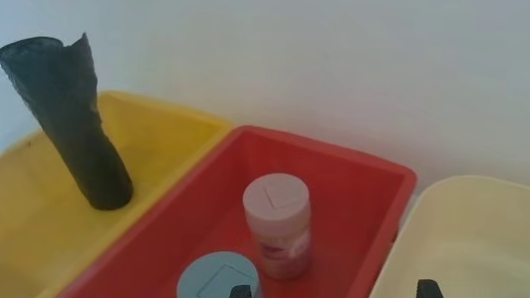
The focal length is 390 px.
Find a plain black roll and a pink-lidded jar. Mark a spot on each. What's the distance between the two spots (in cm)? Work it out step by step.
Plain black roll: at (53, 76), depth ≈ 31.1 cm
Pink-lidded jar: at (277, 196), depth ≈ 30.5 cm
Offset in the image plane ≈ 20.5 cm
Depth offset = 31.1 − 30.5 = 0.6 cm
Distance = √(offset in the image plane² + depth offset²) = √(20.5² + 0.6²) = 20.5 cm
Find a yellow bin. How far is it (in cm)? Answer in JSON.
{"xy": [51, 235], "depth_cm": 39.8}
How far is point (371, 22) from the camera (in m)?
0.342
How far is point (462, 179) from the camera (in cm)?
32.7
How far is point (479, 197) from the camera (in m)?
0.332
